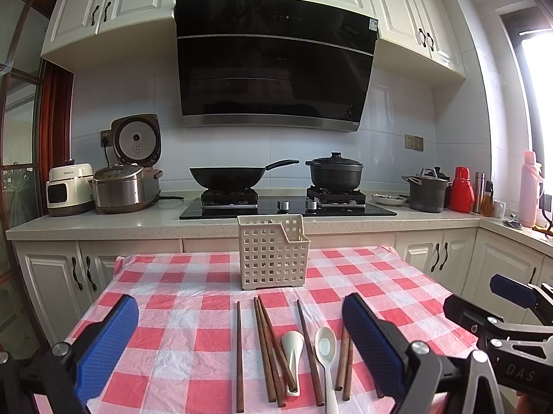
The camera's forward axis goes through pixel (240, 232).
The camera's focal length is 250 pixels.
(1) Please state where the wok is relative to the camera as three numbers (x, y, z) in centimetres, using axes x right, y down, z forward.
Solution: (-1.7, -18.5, 91.4)
